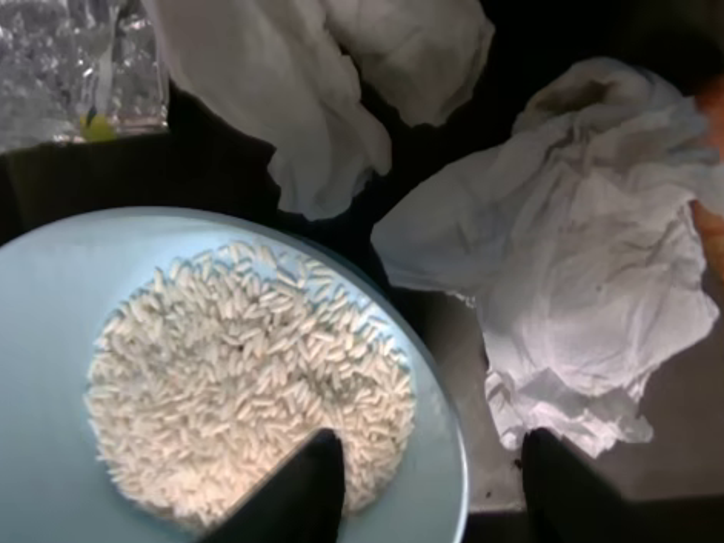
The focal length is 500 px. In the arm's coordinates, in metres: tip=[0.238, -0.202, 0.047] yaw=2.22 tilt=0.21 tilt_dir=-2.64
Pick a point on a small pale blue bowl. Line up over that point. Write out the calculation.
Small pale blue bowl: pixel (26, 499)
Where the gripper would land: (419, 357)
Offset right in the picture ≈ -0.099 m
Offset up in the picture ≈ -0.030 m
Picture right, in the arm's axes = (cos(yaw), sin(yaw)) = (cos(2.22), sin(2.22)) = (-0.605, 0.797)
Picture up, in the arm's axes = (-sin(yaw), cos(yaw)) = (-0.797, -0.605)
Move = offset right * picture right + offset up * picture up = -0.099 * (-0.605, 0.797) + (-0.030) * (-0.797, -0.605) = (0.084, -0.061) m
New position = tip + move = (0.238, -0.202) + (0.084, -0.061) = (0.322, -0.263) m
Length of the move = sqrt(0.084^2 + (-0.061)^2) = 0.104 m
Lined up to begin with (within 0.02 m)? 0.104 >= 0.02, so no
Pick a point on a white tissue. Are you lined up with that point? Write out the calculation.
White tissue: pixel (544, 228)
Where the gripper would land: (419, 357)
Offset right in the picture ≈ 0.026 m
Offset up in the picture ≈ 0.041 m
Picture right, in the arm's axes = (cos(yaw), sin(yaw)) = (cos(2.22), sin(2.22)) = (-0.605, 0.797)
Picture up, in the arm's axes = (-sin(yaw), cos(yaw)) = (-0.797, -0.605)
Move = offset right * picture right + offset up * picture up = 0.026 * (-0.605, 0.797) + 0.041 * (-0.797, -0.605) = (-0.048, -0.004) m
New position = tip + move = (0.238, -0.202) + (-0.048, -0.004) = (0.190, -0.206) m
Length of the move = sqrt((-0.048)^2 + (-0.004)^2) = 0.048 m
Lined up (within 0.02 m)? 0.048 >= 0.02, so no
